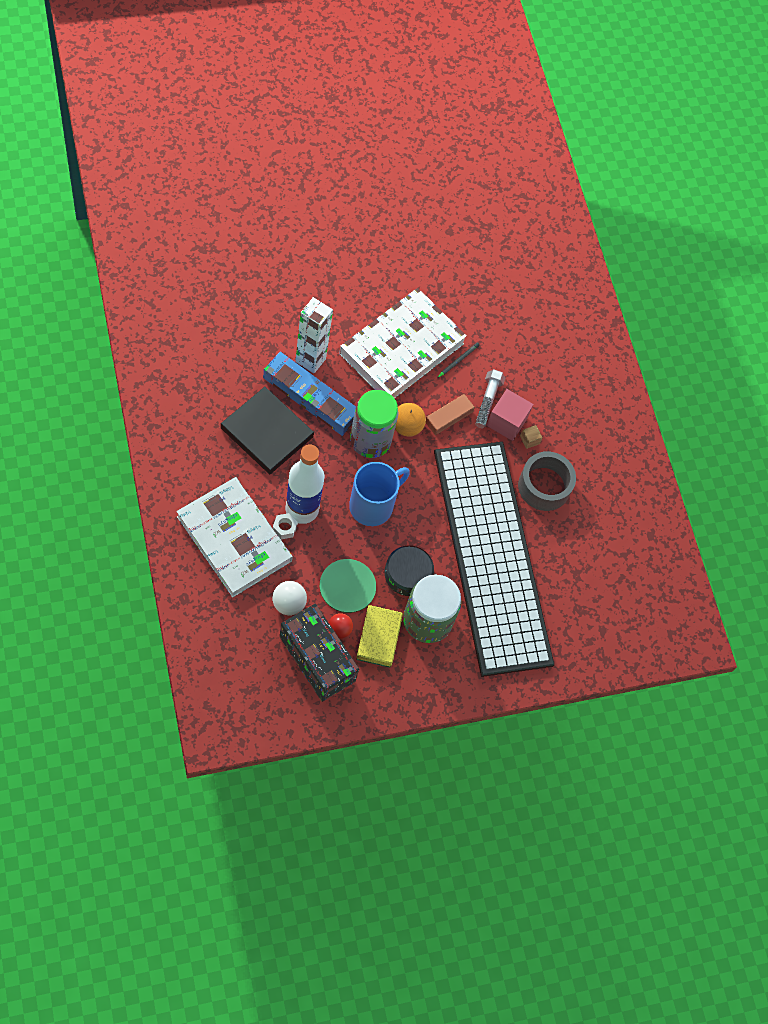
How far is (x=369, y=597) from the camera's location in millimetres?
2600

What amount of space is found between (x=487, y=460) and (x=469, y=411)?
10.4 cm

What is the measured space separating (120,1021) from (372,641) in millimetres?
1094

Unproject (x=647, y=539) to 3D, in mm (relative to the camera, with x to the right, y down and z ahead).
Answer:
(479, 50, 2705)

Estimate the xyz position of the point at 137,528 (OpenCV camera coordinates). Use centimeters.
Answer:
(-57.6, 3.9, 347.4)

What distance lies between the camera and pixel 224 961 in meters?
3.11

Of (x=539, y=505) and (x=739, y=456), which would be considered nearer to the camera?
(x=539, y=505)

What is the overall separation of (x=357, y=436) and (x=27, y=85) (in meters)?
1.85

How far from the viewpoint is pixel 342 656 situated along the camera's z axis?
247.8 centimetres

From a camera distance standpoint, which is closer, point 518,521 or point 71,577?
point 518,521

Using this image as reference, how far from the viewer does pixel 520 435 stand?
2757mm

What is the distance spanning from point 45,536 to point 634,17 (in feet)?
7.38

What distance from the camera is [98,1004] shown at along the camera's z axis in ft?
10.02

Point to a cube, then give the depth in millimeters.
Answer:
(531, 436), 2731 millimeters

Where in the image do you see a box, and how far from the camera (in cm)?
(310, 393), 271.0 cm

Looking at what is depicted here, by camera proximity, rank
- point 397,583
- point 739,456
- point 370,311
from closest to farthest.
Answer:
1. point 397,583
2. point 370,311
3. point 739,456

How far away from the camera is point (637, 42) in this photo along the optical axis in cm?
421.4

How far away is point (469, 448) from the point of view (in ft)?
8.94

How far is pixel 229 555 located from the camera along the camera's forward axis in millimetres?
2580
